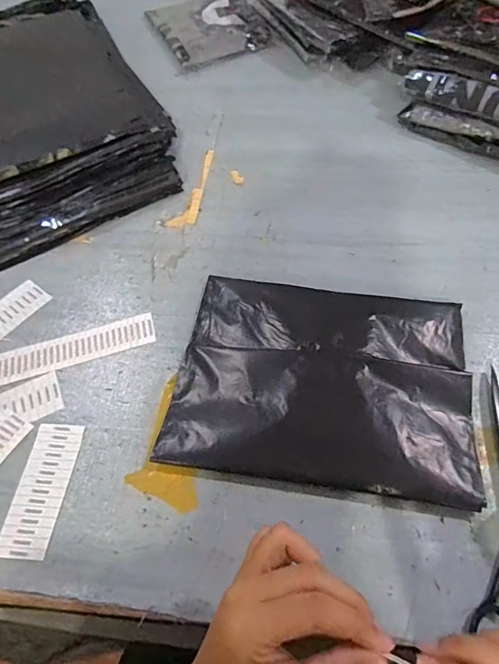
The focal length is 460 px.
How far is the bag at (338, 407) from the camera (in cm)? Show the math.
Edges: (151, 451), (486, 501)
Real span ≈ 32.3 cm
Apparent span = sqrt((486 - 151)^2 + (501 - 451)^2) = 339 px
Depth = focal length * real span / apparent span = 460 * 32.3 / 339 = 43.8 cm
